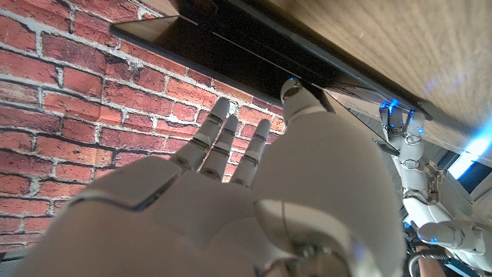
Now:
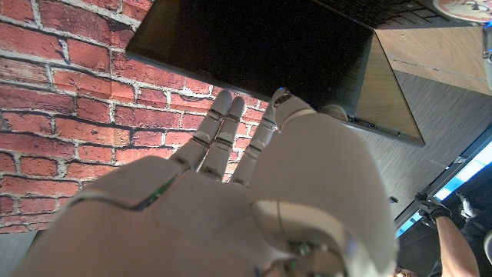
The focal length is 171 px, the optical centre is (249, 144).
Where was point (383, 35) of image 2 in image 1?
[335, 91]
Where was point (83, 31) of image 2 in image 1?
[81, 62]
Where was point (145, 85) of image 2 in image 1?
[133, 110]
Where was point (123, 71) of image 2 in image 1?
[114, 97]
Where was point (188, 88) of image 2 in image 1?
[174, 115]
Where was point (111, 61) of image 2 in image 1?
[104, 89]
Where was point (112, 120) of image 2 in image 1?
[96, 141]
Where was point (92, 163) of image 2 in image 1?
[69, 182]
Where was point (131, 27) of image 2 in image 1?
[126, 61]
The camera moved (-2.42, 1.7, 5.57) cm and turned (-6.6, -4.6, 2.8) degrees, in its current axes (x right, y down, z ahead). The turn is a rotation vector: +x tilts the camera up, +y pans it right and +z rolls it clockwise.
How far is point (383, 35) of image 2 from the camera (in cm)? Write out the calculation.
Same point in image 1: (335, 91)
Lens distortion: small, but non-square pixels can throw off triangulation
Depth ≈ 34.0 cm
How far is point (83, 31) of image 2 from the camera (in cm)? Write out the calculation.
Same point in image 1: (81, 62)
Lens distortion: small, but non-square pixels can throw off triangulation
Depth ≈ 42.5 cm
